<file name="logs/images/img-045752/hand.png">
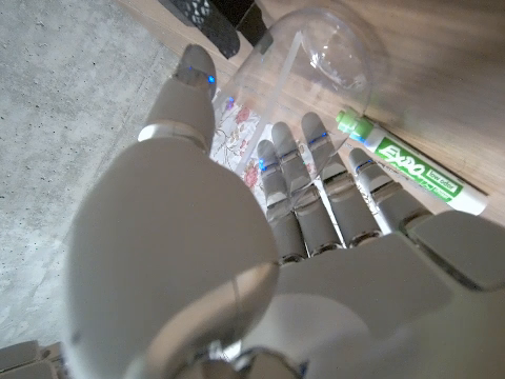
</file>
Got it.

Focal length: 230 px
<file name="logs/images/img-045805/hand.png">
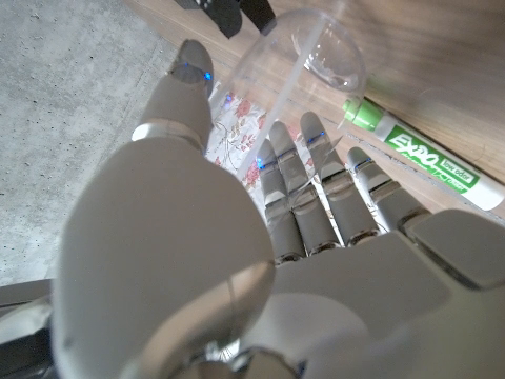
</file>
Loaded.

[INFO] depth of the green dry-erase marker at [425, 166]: 6.1 inches
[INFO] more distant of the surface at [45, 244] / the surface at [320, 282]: The surface at [45, 244]
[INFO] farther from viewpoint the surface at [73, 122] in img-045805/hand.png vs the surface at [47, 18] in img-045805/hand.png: The surface at [73, 122] in img-045805/hand.png
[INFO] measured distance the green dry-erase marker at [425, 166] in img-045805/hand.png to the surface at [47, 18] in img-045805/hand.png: 29.8 inches
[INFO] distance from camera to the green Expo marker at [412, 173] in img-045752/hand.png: 6.4 inches
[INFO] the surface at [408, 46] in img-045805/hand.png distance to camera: 3.8 inches
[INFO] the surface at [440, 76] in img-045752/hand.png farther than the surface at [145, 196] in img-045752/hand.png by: 1.5 inches
